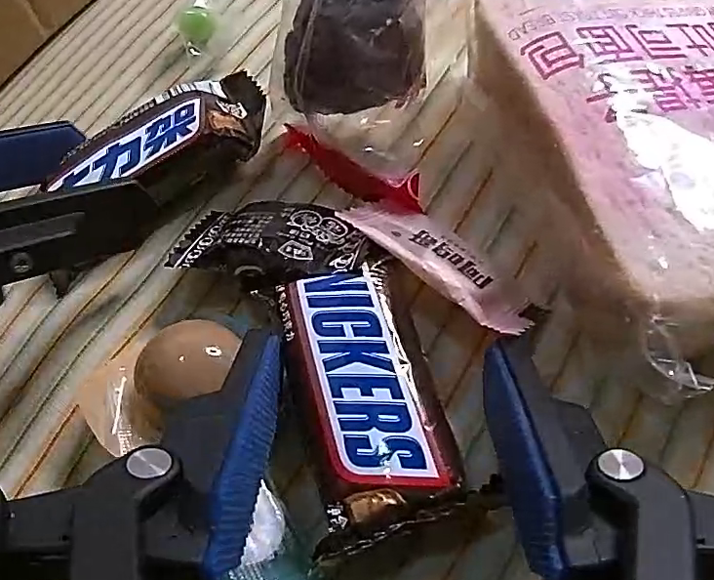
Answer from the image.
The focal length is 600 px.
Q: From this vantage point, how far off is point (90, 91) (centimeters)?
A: About 20.0 centimeters
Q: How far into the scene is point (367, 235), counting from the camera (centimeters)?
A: About 13.5 centimeters
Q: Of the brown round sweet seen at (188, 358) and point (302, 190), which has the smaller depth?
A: The brown round sweet seen at (188, 358)
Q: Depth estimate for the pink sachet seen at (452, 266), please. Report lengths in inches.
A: About 5.0 inches
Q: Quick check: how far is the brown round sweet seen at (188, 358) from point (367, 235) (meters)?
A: About 0.048 meters
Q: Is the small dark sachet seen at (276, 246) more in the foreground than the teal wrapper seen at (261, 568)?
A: Nope
